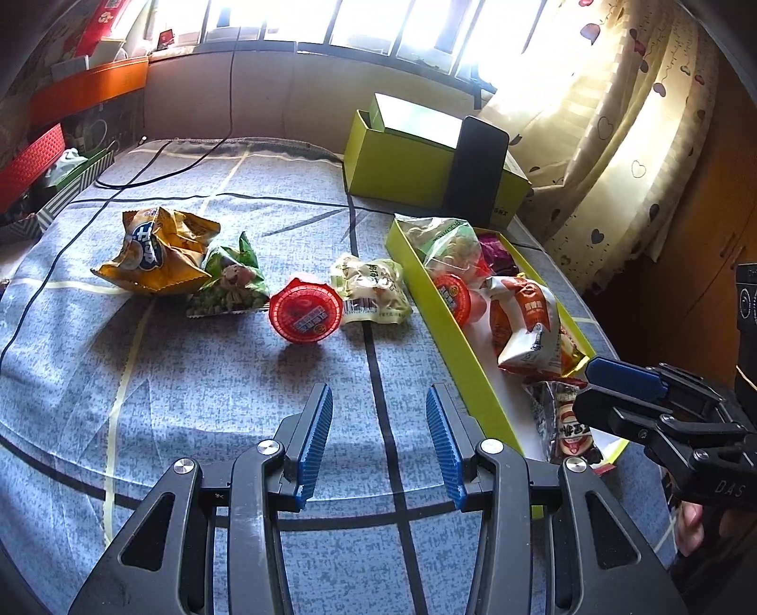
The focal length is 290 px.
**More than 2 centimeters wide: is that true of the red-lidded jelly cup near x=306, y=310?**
yes

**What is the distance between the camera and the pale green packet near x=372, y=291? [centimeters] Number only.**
21.8

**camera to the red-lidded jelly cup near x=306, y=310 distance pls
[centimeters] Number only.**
18.2

